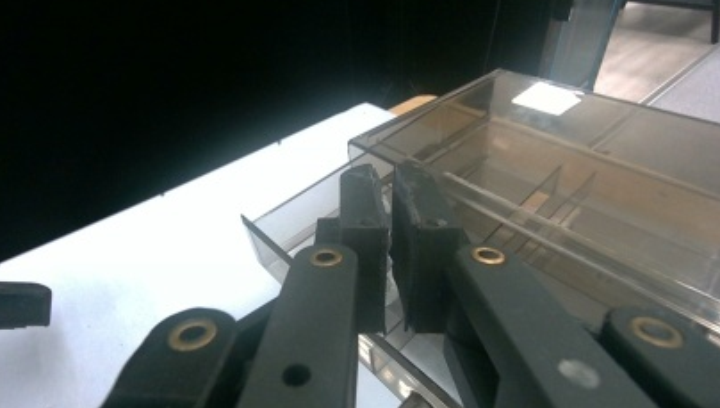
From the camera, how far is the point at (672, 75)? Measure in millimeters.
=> It's about 2050 mm away.
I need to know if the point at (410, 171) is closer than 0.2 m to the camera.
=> Yep.
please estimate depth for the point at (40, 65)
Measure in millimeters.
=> Around 561 mm.
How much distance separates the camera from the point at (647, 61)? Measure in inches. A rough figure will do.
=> Around 87 in.
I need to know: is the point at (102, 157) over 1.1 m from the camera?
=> Nope.
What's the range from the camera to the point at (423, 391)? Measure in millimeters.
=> Looks like 111 mm.
